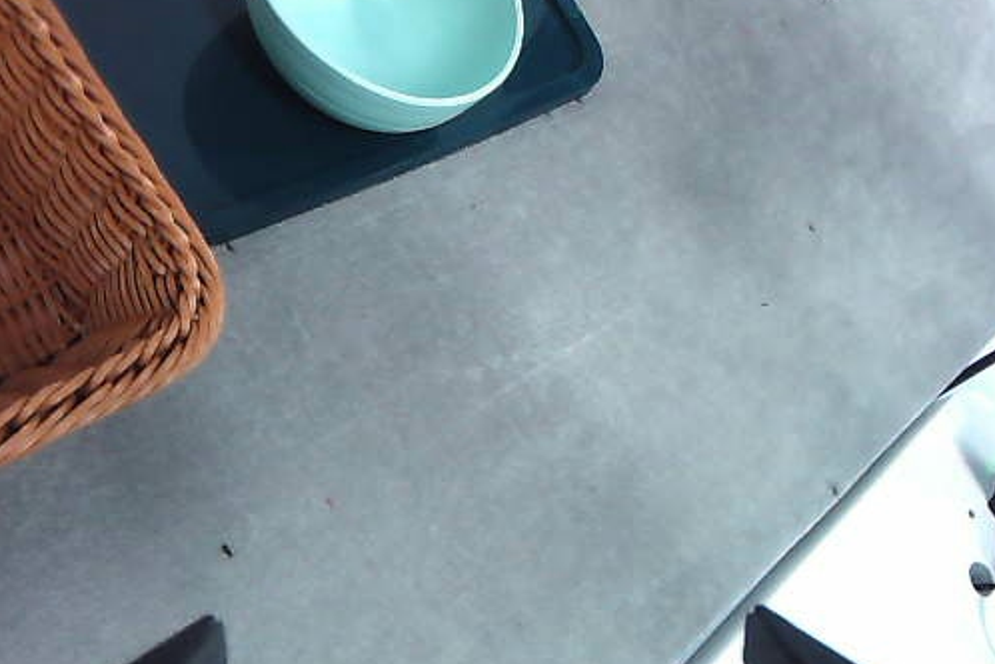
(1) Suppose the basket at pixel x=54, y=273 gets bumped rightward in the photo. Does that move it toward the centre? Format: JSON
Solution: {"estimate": "yes"}
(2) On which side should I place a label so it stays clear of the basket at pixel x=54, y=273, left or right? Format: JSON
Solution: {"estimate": "right"}
